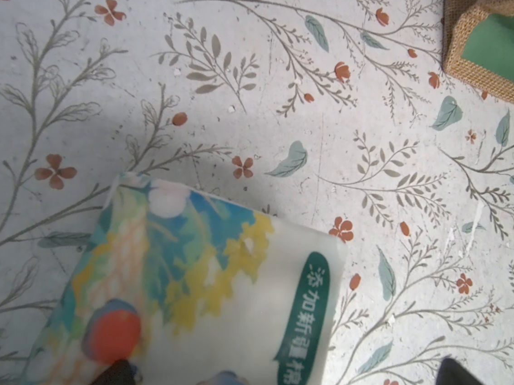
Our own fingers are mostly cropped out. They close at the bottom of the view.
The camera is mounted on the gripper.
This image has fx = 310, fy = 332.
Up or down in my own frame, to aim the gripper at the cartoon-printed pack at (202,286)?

up

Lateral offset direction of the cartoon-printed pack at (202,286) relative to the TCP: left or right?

left

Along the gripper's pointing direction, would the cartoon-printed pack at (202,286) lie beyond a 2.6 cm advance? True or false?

false

